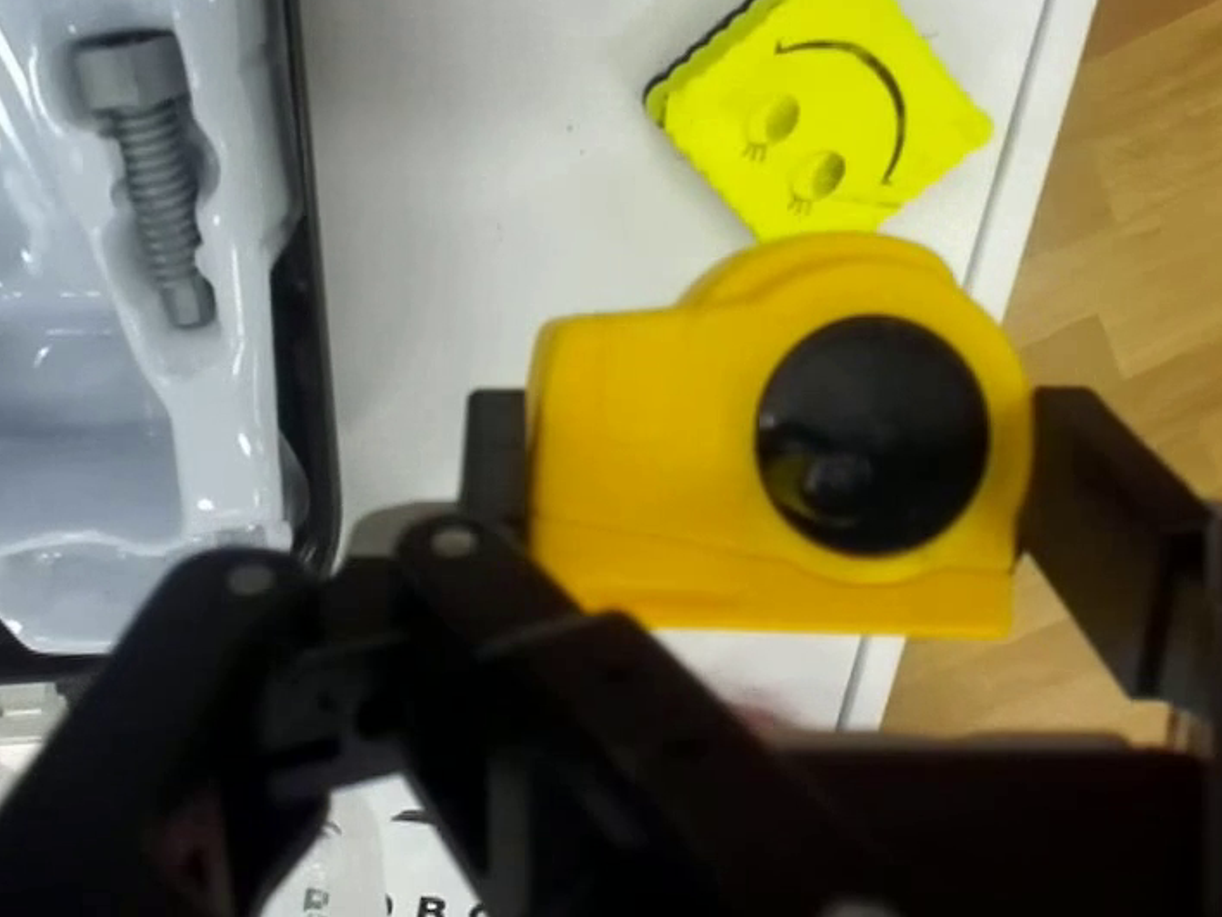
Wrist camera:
If the gripper picked up the smiley eraser, would it bring it closer to the camera or farther from the camera to place it at the yellow toy tape measure?
=> closer
Would you say the smiley eraser is wider than 3.1 inches? (yes/no)
=> no
To reach the grey toy screw, does the yellow toy tape measure need to go left or right, judging by the image?
=> left
The smiley eraser: which way does the grey toy screw have to move to get there, right or left?
=> right
in the photo, does the smiley eraser have to go down or up to get to the yellow toy tape measure?
=> down
Take the grey toy screw as the reference point: in the frame, is the yellow toy tape measure up or down from it?
=> down
